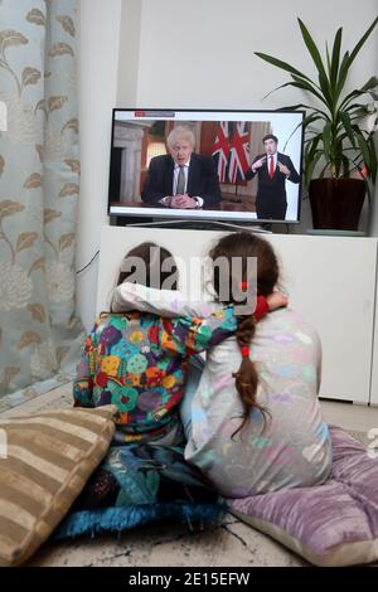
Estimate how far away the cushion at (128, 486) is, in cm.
90.1
